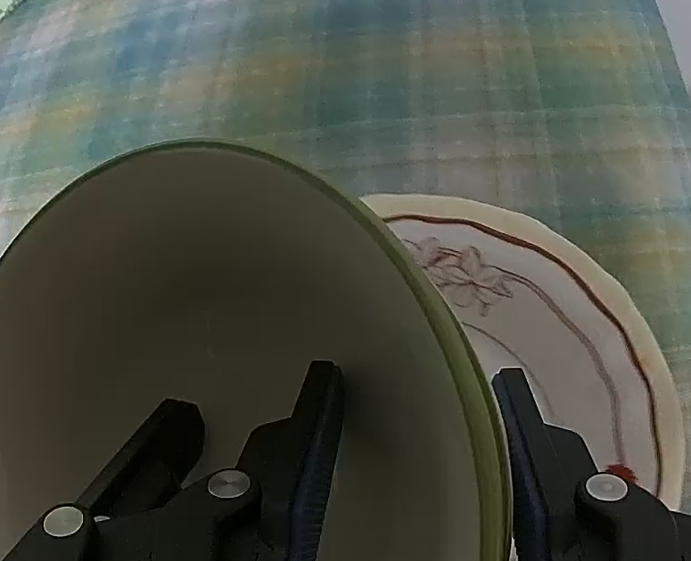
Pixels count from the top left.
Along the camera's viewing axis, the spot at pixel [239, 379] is 13.0 centimetres out.
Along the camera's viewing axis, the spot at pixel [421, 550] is 9.4 centimetres out.
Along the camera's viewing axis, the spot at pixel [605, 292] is 17.8 centimetres out.
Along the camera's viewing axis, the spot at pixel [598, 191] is 23.9 centimetres out.
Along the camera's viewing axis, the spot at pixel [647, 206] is 23.1 centimetres out.
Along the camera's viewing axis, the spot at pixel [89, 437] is 12.7 centimetres out.
